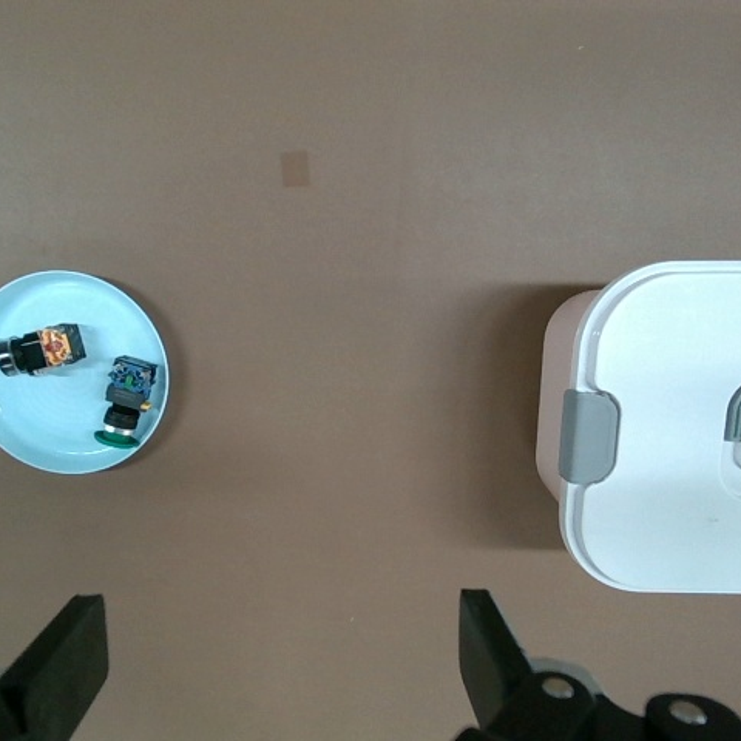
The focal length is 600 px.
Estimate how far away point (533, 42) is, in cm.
51.0
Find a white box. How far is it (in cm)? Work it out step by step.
Pixel: (707, 433)
Edge pixels: (675, 263), (675, 592)
Apparent size = 592 - 263 = 329 px
Real size ≈ 23.7 cm
Distance = focal length × real size / apparent size = 600 × 23.7 / 329 = 43.2 cm
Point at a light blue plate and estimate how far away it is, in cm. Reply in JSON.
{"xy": [25, 425], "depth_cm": 55.9}
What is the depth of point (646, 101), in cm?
51.9
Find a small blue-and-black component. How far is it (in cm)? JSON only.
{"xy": [130, 397], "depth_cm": 52.4}
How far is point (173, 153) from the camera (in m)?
0.522
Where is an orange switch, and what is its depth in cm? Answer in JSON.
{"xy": [42, 348], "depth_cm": 51.4}
